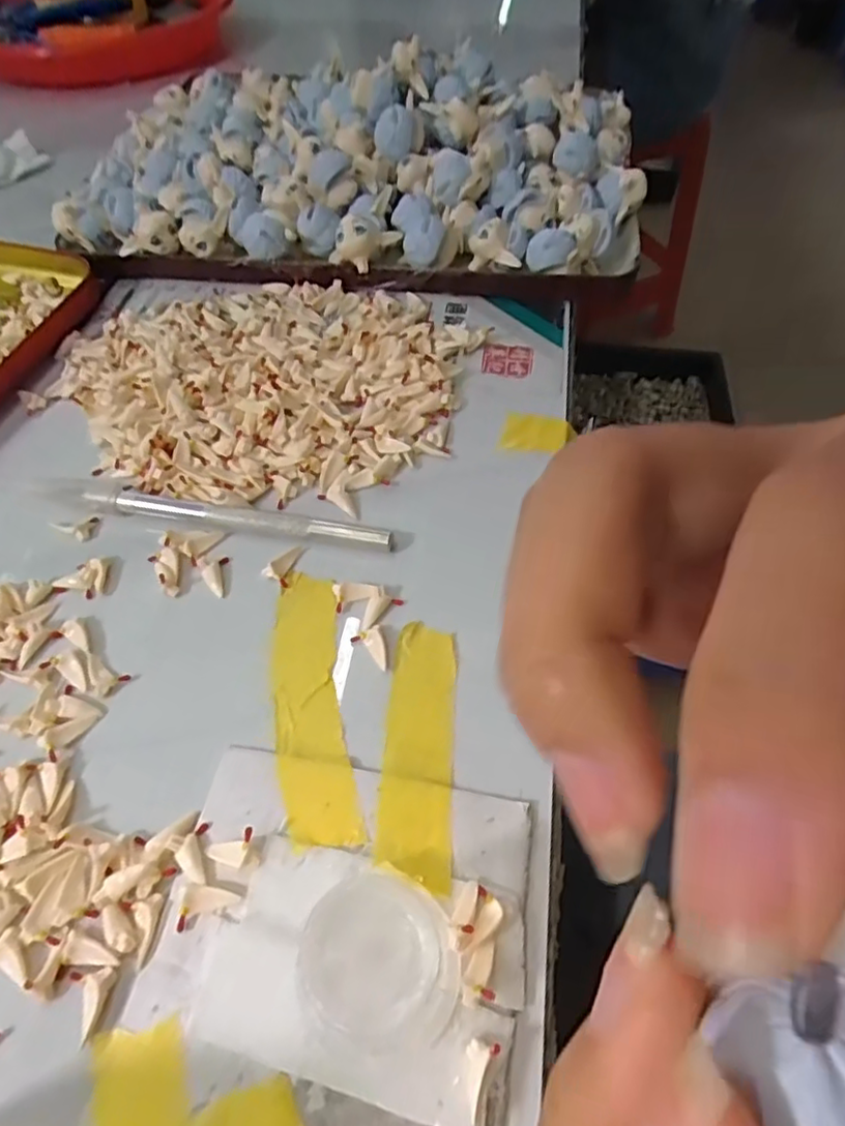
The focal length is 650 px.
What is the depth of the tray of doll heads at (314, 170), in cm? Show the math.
Edges: (55, 203), (642, 203)
Physical size across the view ~ 33.0 cm
Apparent size = 642 - 55 = 587 px
Distance = focal length * physical size / apparent size = 650 * 33.0 / 587 = 36.5 cm
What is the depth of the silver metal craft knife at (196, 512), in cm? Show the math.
Edges: (39, 486), (394, 542)
Physical size across the view ~ 13.3 cm
Apparent size = sqrt((394 - 39)**2 + (542 - 486)**2) = 359 px
Distance = focal length * physical size / apparent size = 650 * 13.3 / 359 = 24.1 cm
